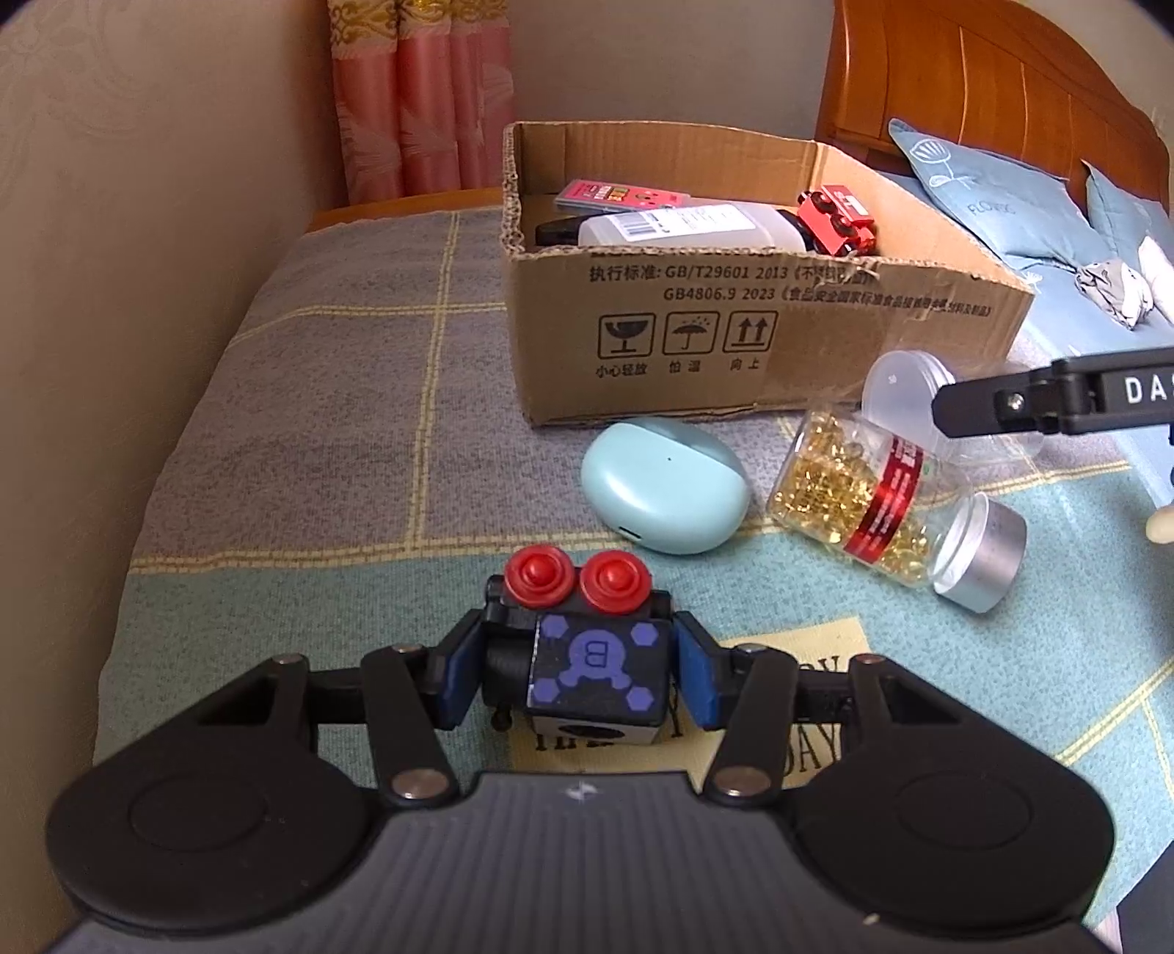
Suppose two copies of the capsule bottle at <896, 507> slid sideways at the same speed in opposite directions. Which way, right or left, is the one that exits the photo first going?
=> right
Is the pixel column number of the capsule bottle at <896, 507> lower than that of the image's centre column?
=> no
